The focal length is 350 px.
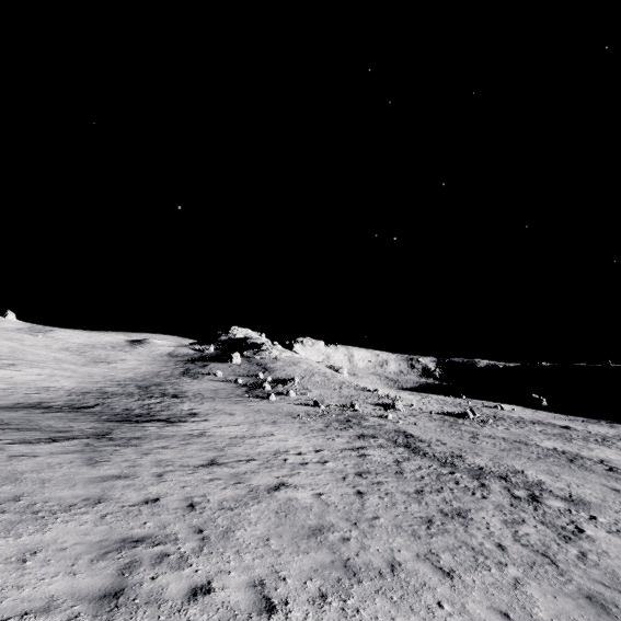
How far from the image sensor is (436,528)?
10.2 metres

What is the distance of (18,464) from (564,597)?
13.5 m

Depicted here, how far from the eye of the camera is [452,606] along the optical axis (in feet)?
20.3

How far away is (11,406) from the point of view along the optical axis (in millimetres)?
25221

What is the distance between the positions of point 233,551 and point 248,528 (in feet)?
4.26

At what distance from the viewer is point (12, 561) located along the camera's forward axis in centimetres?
517

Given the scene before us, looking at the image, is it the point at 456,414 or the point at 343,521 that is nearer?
the point at 343,521

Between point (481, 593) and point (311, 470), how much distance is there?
879 cm

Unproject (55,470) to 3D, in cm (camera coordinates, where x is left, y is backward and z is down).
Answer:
(710, -978, 449)

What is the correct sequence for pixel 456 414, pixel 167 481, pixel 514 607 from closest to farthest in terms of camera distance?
pixel 514 607
pixel 167 481
pixel 456 414

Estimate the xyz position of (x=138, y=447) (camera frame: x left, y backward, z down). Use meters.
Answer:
(7.13, -14.58, 5.73)

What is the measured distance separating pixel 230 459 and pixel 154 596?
997cm

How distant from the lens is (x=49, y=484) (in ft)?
28.3

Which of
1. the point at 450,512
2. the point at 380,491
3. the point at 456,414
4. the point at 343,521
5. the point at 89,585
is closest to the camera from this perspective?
the point at 89,585

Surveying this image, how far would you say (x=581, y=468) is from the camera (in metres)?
25.3

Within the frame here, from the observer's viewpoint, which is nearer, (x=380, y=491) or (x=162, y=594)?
(x=162, y=594)

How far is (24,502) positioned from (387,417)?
39.9 m

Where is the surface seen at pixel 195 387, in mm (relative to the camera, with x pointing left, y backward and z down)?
(18704, -57007, 12694)

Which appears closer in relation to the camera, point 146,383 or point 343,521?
point 343,521

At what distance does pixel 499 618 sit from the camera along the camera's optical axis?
6.09 metres

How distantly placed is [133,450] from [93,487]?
5.18 m

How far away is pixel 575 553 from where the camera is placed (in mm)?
9985

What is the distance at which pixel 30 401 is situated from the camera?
29345 mm
